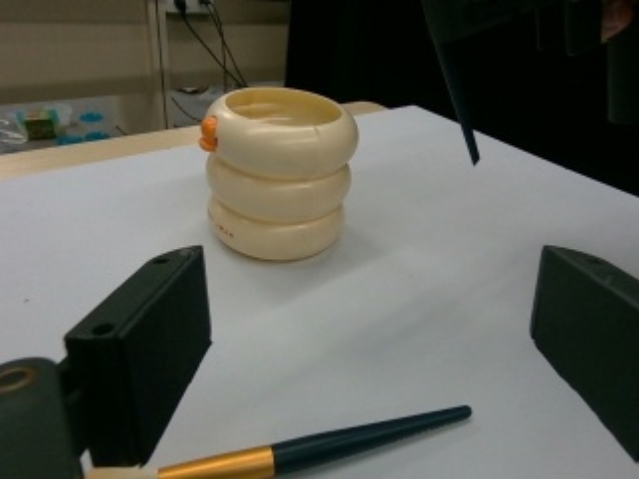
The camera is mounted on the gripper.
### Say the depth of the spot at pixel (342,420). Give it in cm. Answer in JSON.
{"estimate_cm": 21.3}

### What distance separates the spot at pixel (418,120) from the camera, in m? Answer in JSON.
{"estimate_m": 0.618}

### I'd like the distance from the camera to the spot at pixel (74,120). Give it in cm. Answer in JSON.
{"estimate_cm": 199.9}

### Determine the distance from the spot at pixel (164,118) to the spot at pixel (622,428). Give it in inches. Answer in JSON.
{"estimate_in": 68.6}

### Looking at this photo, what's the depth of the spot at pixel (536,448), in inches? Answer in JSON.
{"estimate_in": 8.2}

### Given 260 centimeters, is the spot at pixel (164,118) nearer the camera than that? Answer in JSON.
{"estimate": true}

